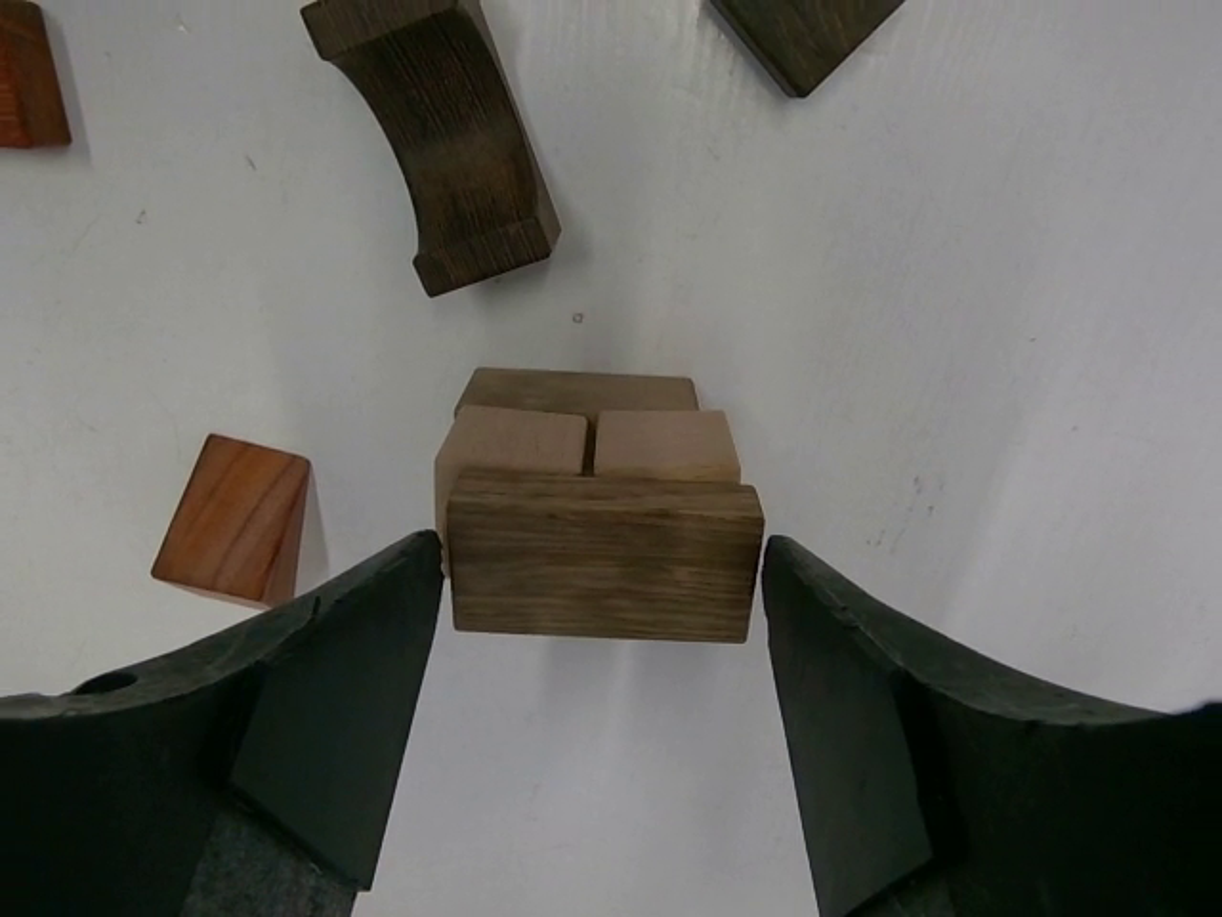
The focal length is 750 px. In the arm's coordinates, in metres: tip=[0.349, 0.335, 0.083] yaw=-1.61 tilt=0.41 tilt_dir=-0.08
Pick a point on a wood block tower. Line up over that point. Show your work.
Wood block tower: pixel (602, 558)
Spot straight below the gripper: (599, 547)
Gap right in the image ≈ 0.001 m
Gap up in the image ≈ 0.002 m
Image right, in the arm's axes = (cos(yaw), sin(yaw)) = (cos(-1.61), sin(-1.61)) = (-0.039, -0.999)
Image up, in the arm's axes = (-sin(yaw), cos(yaw)) = (0.999, -0.039)
Move = gap right × image right + gap up × image up = 0.001 × (-0.039, -0.999) + 0.002 × (0.999, -0.039) = (0.002, -0.001) m
New position = tip + move = (0.349, 0.335) + (0.002, -0.001) = (0.351, 0.334) m
Length of the move = √(0.002² + (-0.001)²) = 0.002 m
Lined up to begin with (within 0.02 m)? 0.002 < 0.02, so yes
